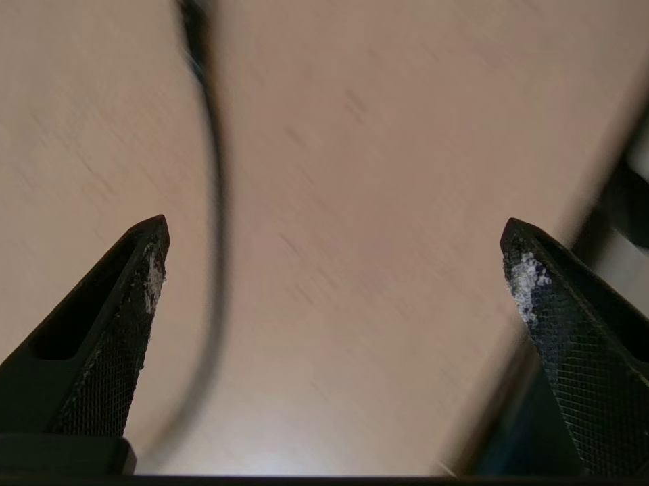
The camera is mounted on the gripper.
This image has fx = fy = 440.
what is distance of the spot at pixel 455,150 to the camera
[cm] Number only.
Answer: 18.0
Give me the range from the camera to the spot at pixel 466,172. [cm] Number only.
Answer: 18.2
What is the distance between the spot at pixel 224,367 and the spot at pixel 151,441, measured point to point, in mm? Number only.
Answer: 59
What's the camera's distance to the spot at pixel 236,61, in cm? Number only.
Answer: 17.3
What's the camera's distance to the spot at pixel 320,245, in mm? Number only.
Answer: 192
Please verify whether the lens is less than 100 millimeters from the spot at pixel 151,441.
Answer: no
